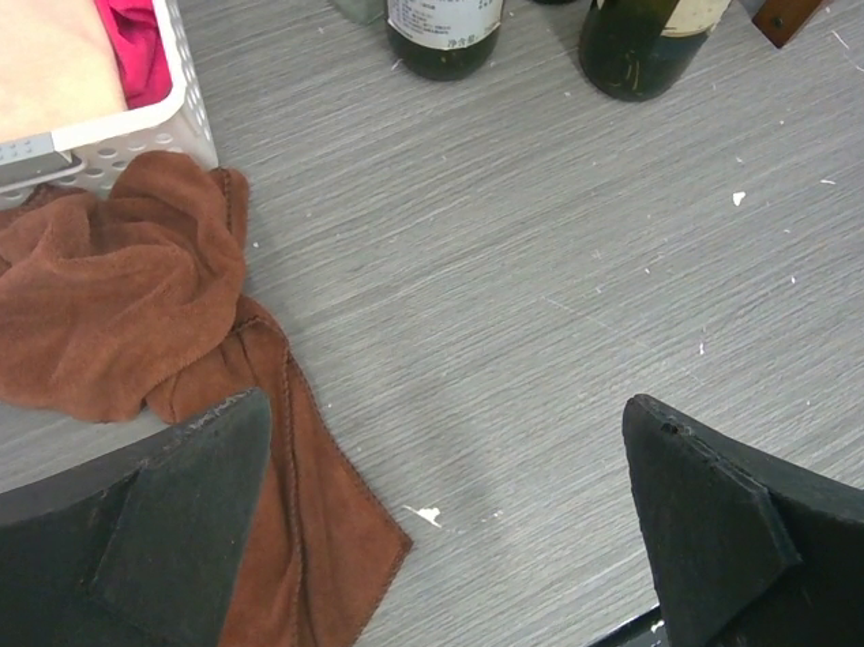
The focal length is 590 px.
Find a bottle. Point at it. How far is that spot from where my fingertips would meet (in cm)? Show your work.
Where the fingertips would meet: pixel (445, 401), depth ~ 14.9 cm
Bottle: pixel (440, 30), depth ~ 33.4 cm
Forward = object depth - fingertip depth = 33.4 - 14.9 = 18.5 cm
Right of the fingertips ~ -0.5 cm
Down from the fingertips ~ -18.9 cm
Straight-line distance = sqrt(forward**2 + right**2 + down**2) = sqrt(18.5**2 + (-0.5)**2 + (-18.9)**2) = 26.5 cm
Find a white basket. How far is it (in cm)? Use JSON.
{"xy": [91, 149], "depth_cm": 28.8}
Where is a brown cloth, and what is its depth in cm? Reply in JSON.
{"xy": [83, 316], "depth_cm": 28.3}
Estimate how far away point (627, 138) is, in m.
0.39
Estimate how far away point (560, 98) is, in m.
0.39
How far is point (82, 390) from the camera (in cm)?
28.3
